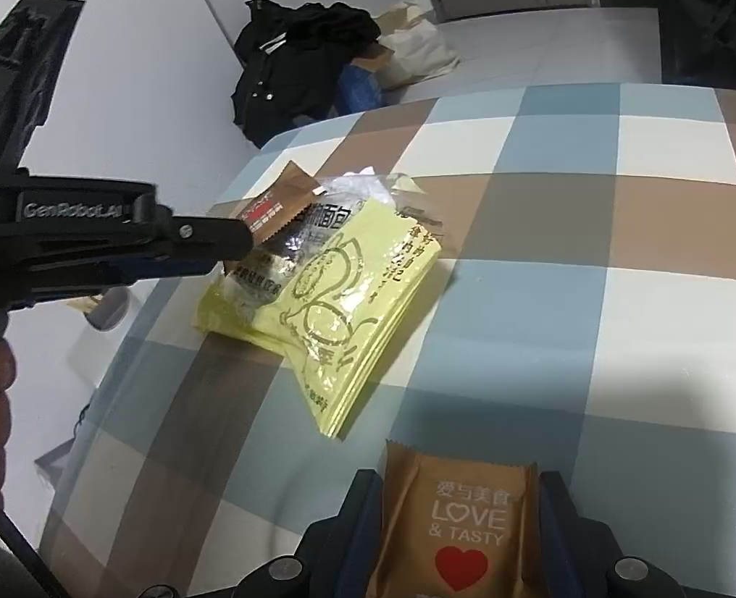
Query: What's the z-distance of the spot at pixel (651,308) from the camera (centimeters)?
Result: 13.0 centimeters
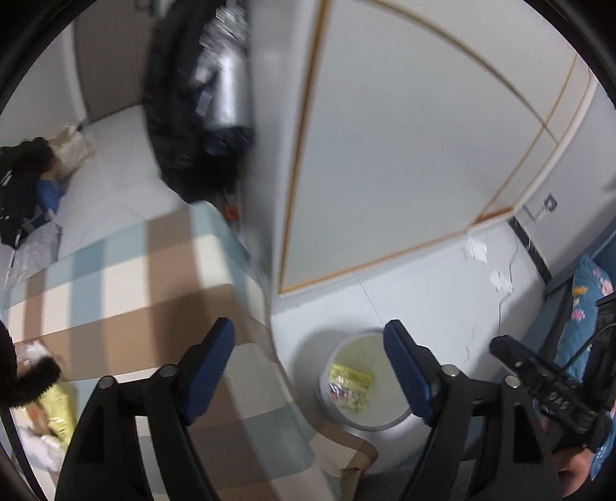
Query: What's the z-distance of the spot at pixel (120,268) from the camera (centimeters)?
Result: 20.7 centimeters
